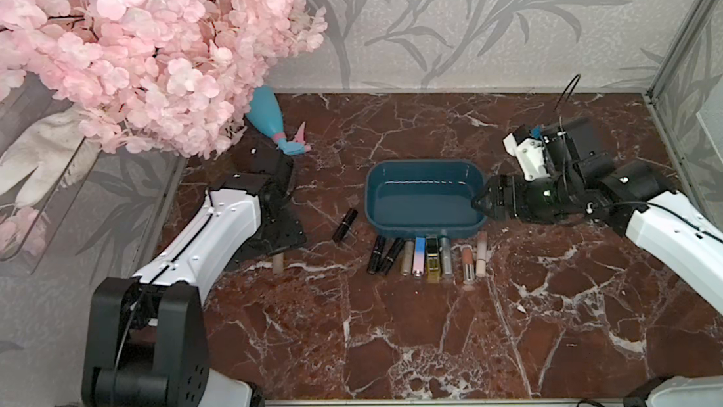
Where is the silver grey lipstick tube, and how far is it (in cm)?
(445, 247), 94.5 cm
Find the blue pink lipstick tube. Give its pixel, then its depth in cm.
(419, 246), 94.3 cm
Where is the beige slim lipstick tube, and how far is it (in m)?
(408, 246), 0.949 m
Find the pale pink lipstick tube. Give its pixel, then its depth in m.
(482, 238), 0.966 m
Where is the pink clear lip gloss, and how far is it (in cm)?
(467, 252), 94.4 cm
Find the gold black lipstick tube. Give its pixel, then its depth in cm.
(434, 242), 94.6 cm
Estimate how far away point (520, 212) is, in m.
0.684
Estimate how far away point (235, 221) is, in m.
0.575
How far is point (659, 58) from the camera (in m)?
1.198
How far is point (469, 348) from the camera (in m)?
0.840
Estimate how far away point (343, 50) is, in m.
1.183
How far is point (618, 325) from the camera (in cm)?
86.6
